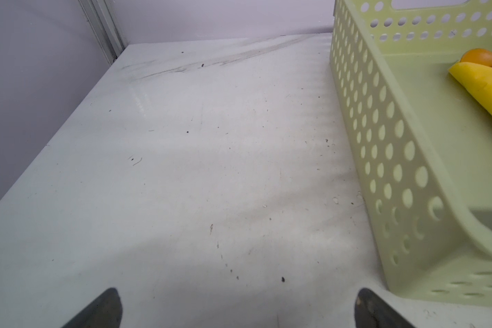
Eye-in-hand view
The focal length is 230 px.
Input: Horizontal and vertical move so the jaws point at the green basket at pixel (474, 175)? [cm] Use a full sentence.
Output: In the plane normal to the approach direction, the tool must move to align with the green basket by 17.8 cm right and 0.6 cm up.
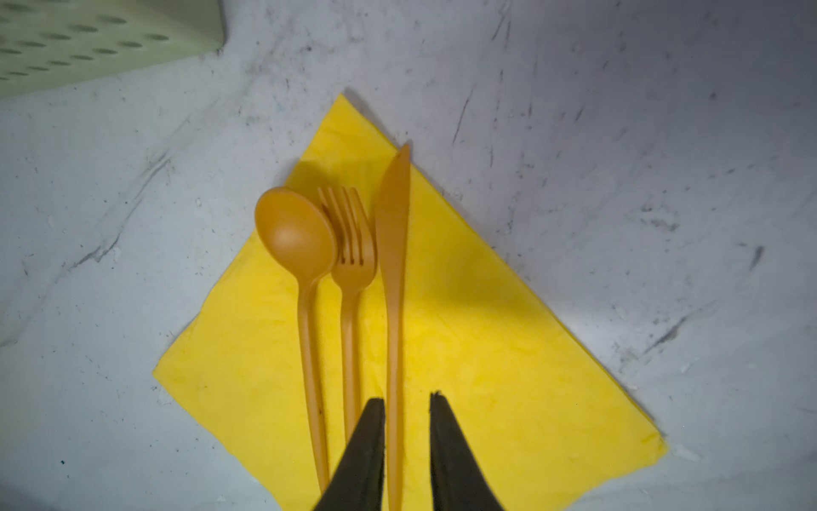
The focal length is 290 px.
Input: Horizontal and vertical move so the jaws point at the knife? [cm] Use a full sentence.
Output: In the plane normal to the approach direction, the tool must move to align with the knife by 0.3 cm left and 4.9 cm up.
